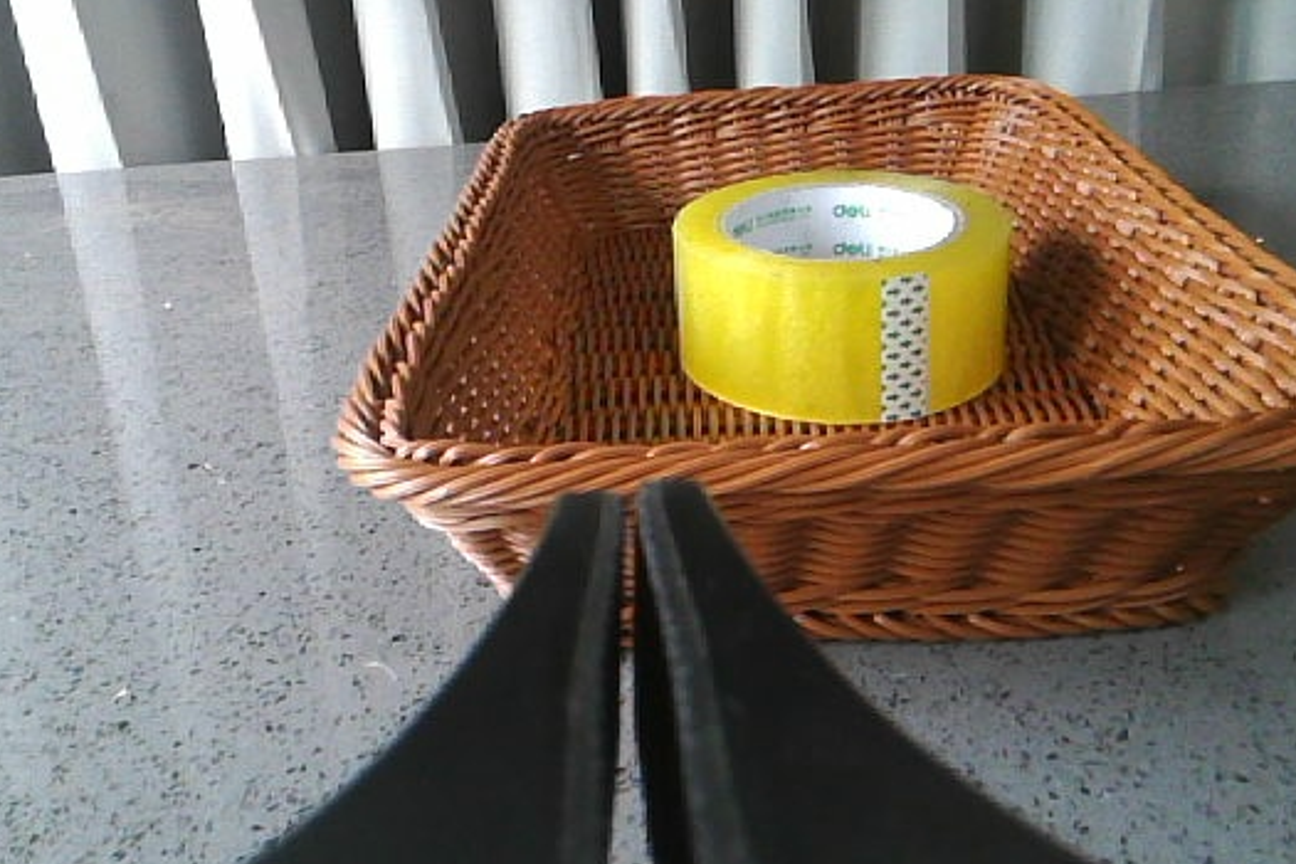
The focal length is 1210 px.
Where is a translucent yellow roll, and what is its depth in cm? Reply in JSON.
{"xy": [838, 292], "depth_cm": 35.0}
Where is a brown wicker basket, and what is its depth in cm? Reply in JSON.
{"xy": [1183, 391], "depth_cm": 33.7}
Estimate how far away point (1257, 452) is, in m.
0.247
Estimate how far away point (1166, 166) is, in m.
0.626
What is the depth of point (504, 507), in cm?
25.7
